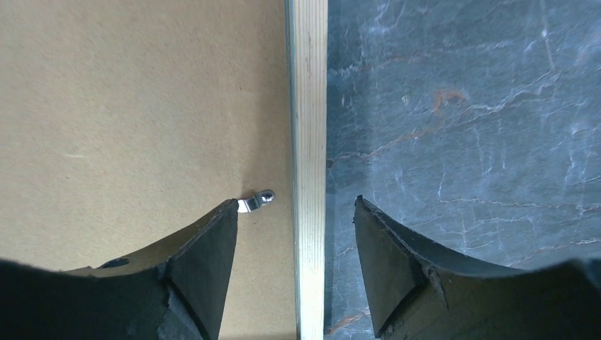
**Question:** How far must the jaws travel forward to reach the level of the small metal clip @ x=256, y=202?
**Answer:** 1.1 cm

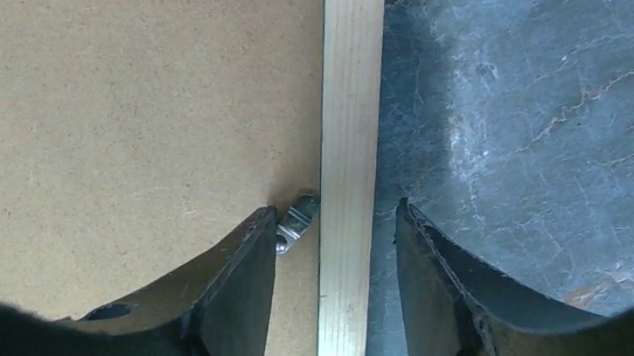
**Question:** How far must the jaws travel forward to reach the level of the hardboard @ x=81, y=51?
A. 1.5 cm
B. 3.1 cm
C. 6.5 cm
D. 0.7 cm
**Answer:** B. 3.1 cm

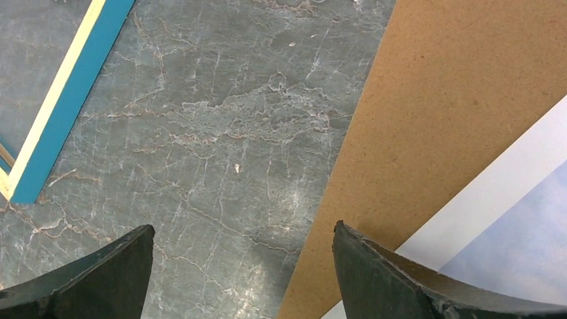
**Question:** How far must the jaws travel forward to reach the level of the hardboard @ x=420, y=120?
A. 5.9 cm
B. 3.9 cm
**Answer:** B. 3.9 cm

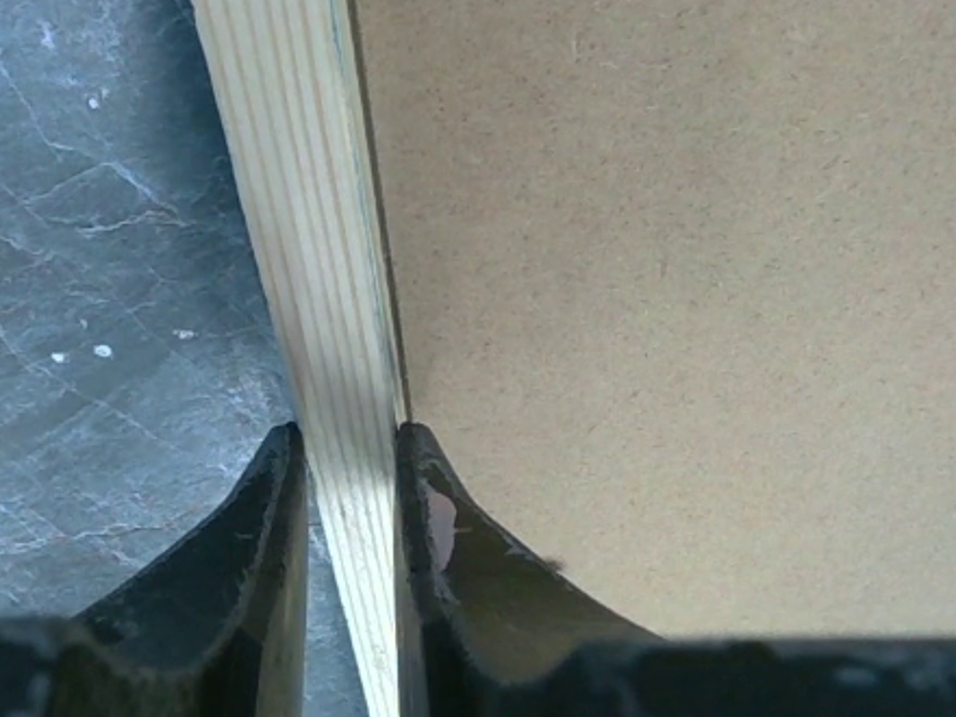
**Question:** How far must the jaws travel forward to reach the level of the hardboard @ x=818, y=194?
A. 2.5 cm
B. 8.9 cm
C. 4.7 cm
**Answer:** A. 2.5 cm

